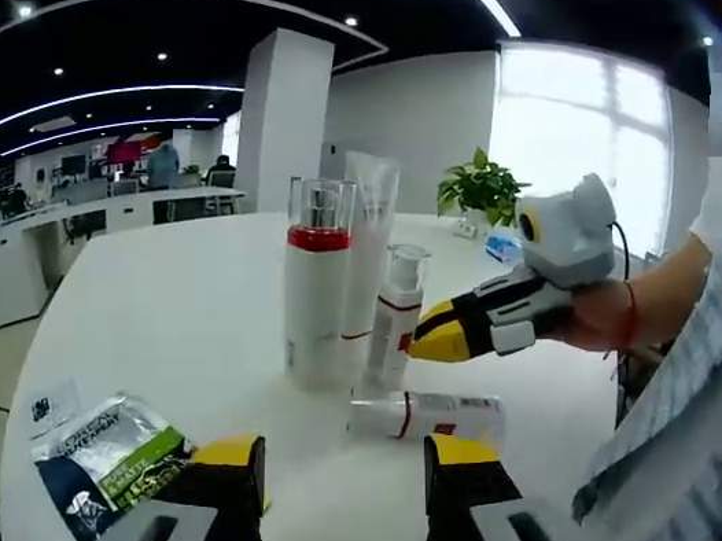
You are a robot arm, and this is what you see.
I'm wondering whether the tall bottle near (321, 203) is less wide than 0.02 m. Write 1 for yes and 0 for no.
0
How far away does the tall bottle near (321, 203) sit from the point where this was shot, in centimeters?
18
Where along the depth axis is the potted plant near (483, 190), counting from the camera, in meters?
0.97
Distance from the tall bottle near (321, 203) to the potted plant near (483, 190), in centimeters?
105
